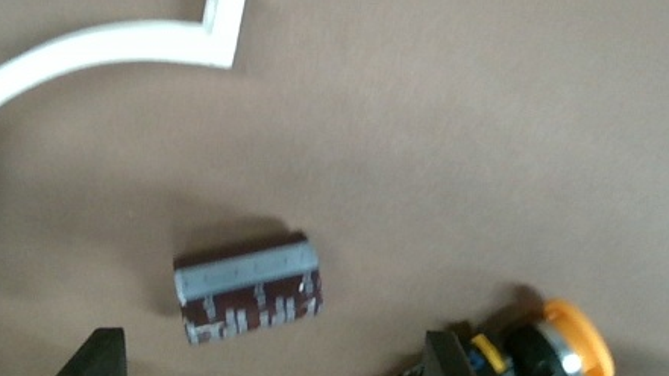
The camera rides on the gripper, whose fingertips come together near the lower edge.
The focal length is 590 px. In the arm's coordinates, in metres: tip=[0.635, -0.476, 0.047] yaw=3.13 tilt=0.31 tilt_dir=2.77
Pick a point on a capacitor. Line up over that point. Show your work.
Capacitor: at (251, 287)
Going straight down, the gripper lands at: (254, 325)
Offset right in the picture ≈ 0.000 m
Offset up in the picture ≈ 0.015 m
Picture right, in the arm's axes = (cos(yaw), sin(yaw)) = (cos(3.13), sin(3.13)) = (-1.000, 0.012)
Picture up, in the arm's axes = (-sin(yaw), cos(yaw)) = (-0.012, -1.000)
Move = offset right × picture right + offset up × picture up = 0.000 × (-1.000, 0.012) + 0.015 × (-0.012, -1.000) = (0.000, -0.015) m
Goal = tip + move = (0.635, -0.476) + (0.000, -0.015) = (0.635, -0.491) m
Distance to move = √(0.000² + (-0.015)²) = 0.015 m
Lined up before moving (within 0.02 m)? 0.015 < 0.02, so yes
